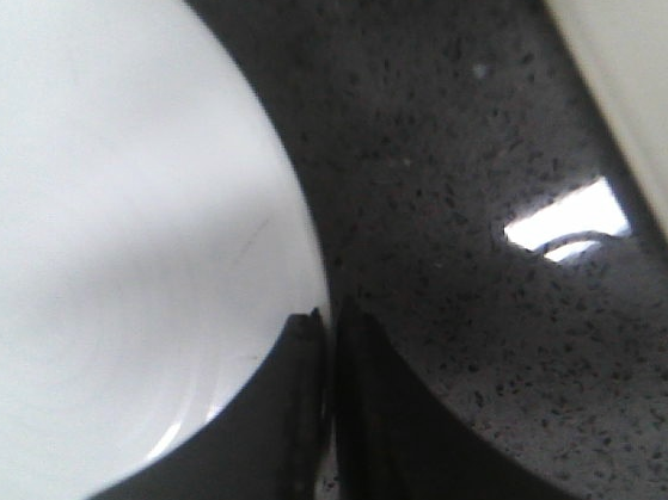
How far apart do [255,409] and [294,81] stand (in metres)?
0.083

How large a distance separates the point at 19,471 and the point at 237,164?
0.112m

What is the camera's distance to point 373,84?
135mm

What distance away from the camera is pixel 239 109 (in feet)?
0.461

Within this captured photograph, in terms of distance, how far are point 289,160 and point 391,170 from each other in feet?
0.082

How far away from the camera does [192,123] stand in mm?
142

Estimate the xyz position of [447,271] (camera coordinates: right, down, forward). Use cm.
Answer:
(2.7, 0.5, 14.0)

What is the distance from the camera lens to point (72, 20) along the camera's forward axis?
0.140 meters

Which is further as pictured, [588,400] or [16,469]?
[16,469]

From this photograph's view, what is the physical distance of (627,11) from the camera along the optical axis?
0.391ft

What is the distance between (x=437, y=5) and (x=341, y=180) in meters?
0.045

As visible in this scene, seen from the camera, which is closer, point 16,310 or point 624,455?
point 624,455

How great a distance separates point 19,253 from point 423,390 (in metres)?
0.121

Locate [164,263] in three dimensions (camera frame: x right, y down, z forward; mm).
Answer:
(-44, 3, 152)

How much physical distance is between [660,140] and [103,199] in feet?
0.430

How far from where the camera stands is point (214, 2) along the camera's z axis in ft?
0.451

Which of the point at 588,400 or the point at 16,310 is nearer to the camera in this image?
the point at 588,400

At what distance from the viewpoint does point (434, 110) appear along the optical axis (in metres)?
0.134

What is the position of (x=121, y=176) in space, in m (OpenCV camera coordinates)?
(-0.054, -0.019, 0.149)

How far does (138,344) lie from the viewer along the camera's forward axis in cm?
15.8

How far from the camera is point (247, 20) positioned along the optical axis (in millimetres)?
137
